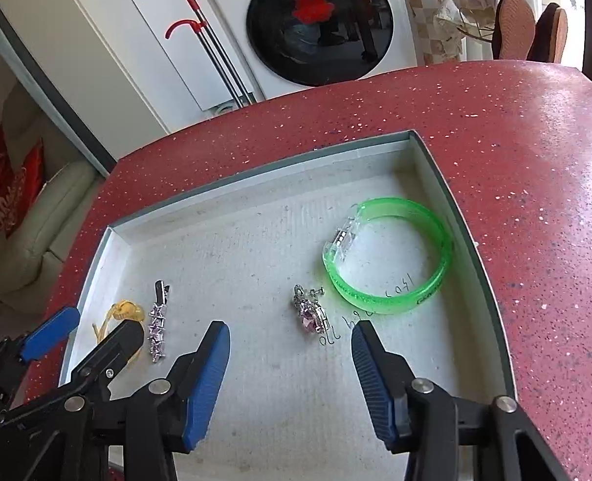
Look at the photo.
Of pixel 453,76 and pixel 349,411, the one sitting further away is pixel 453,76.
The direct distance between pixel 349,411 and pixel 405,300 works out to 63 millimetres.
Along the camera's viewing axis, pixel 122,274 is 258 millimetres out.
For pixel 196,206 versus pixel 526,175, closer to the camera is pixel 526,175.
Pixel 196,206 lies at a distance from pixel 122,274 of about 107 millimetres.
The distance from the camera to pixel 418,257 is 169 millimetres.
